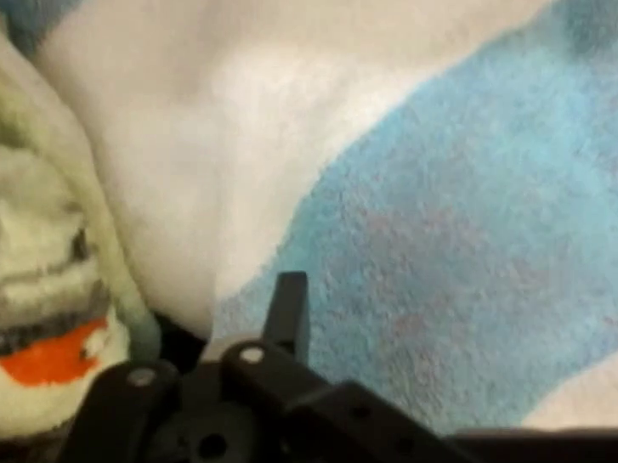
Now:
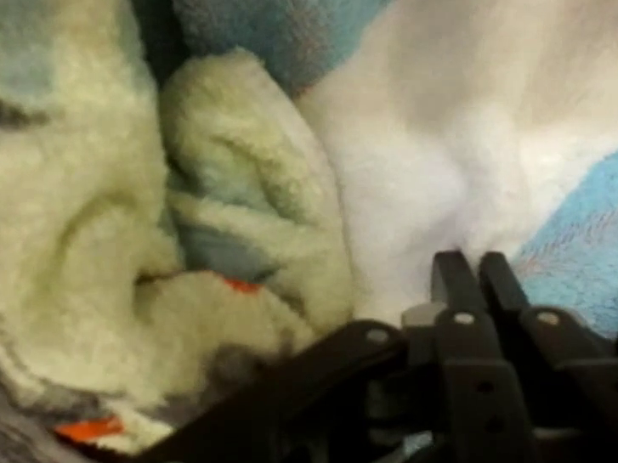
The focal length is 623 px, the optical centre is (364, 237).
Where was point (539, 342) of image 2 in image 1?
on the gripper
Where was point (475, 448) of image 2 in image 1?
on the gripper
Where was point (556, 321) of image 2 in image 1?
on the gripper
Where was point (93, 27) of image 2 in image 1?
out of view
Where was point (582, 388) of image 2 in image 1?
on the gripper
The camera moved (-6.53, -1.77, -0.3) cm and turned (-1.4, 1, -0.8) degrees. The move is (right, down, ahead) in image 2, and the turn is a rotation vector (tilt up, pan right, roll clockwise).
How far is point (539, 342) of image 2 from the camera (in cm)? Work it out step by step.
Same point in image 1: it moves with the camera, so can't triangulate
Depth by eye ~ 12.4 cm
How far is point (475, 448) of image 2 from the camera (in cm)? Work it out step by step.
Same point in image 1: it moves with the camera, so can't triangulate
Depth by eye ~ 8.3 cm
